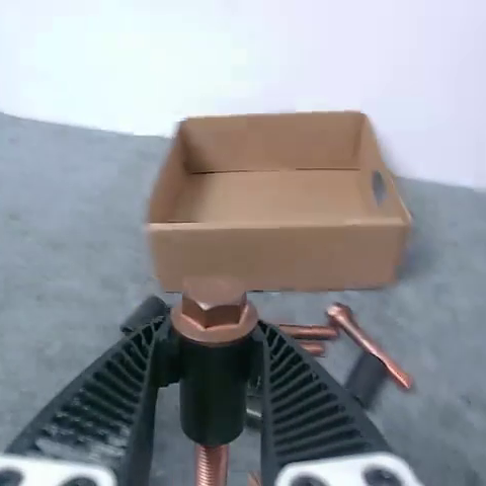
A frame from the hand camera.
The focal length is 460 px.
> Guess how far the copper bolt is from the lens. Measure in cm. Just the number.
11.2
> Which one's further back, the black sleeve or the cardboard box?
cardboard box
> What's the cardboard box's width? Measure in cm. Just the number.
19.8
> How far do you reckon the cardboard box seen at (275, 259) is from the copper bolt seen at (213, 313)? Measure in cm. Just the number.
21.8
